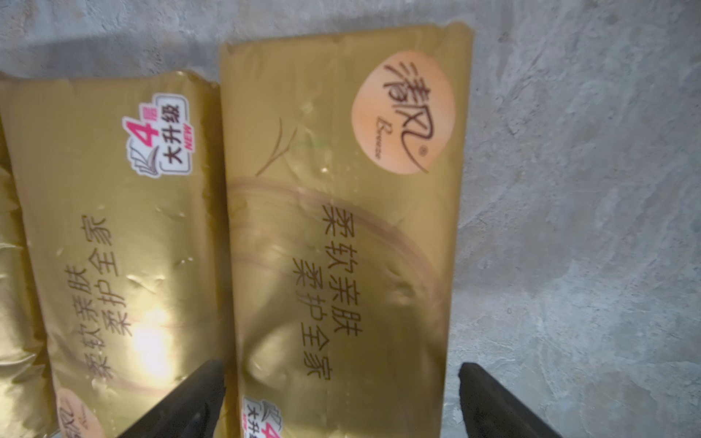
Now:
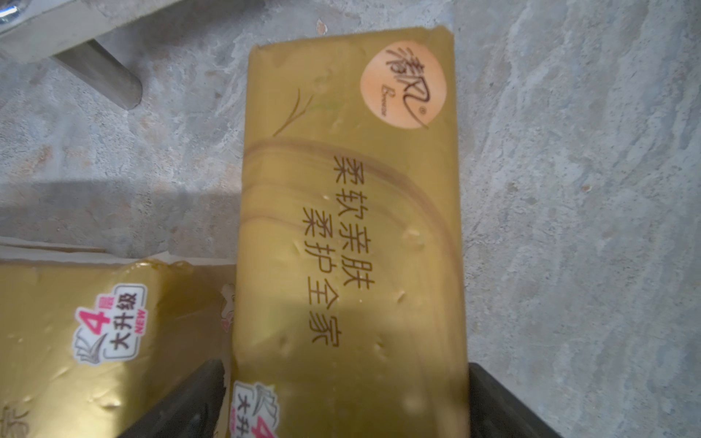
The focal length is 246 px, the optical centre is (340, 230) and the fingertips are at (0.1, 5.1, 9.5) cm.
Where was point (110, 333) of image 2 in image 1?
[161, 146]
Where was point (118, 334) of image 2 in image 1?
[169, 147]
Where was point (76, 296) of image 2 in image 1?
[117, 112]
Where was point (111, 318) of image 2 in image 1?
[158, 130]
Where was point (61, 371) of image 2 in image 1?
[125, 181]
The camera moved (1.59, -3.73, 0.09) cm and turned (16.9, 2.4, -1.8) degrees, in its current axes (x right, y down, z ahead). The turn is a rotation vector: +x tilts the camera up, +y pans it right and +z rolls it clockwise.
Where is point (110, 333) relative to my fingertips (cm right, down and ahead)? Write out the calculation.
Match in image 1: (161, 146)
Lens distortion: small, but non-square pixels can throw off triangulation
Depth ~ 8.6 cm
Right of the camera ~ -8.1 cm
Down from the camera ~ 3.4 cm
From the fingertips = (right, down, depth) - fingertips = (-8.1, 3.4, 8.6) - (0.1, 5.1, 9.5) = (-8.2, -1.7, -0.9) cm
Between the fingers? no
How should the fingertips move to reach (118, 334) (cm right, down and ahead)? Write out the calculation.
Match in image 1: (169, 147)
Lens distortion: small, but non-square pixels can throw off triangulation
Depth ~ 8.6 cm
Right of the camera ~ -7.8 cm
Down from the camera ~ 3.4 cm
From the fingertips = (right, down, depth) - fingertips = (-7.8, 3.4, 8.6) - (0.1, 5.1, 9.5) = (-7.9, -1.7, -0.9) cm
Between the fingers? no
